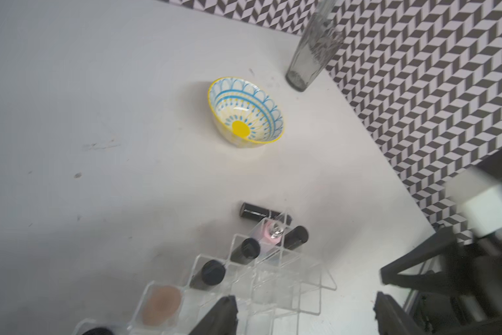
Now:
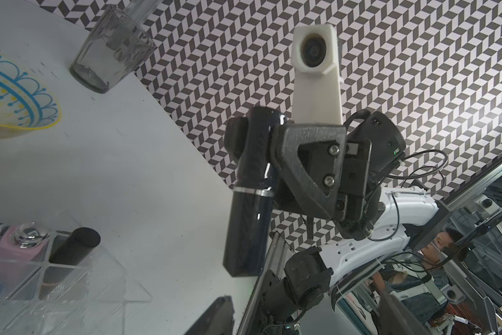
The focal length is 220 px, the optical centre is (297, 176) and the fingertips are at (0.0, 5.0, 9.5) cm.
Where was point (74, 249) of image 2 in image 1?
[294, 240]
